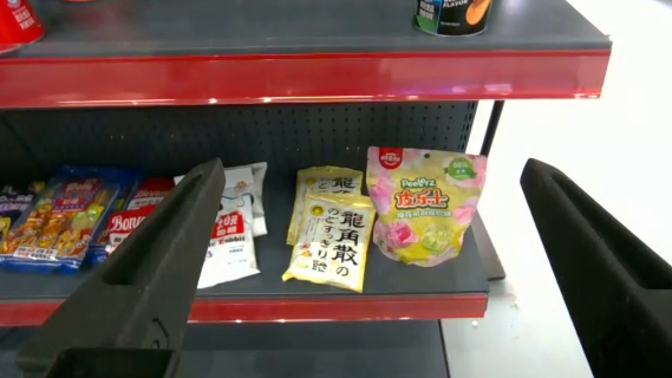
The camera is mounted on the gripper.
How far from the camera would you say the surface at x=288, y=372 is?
102.1 cm.
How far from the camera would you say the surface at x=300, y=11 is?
41.0 cm.
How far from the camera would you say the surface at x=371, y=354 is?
105.7 cm.
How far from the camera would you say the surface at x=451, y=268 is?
68.9 cm.
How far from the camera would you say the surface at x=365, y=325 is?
110.2 cm.
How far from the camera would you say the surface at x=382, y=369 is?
103.4 cm.
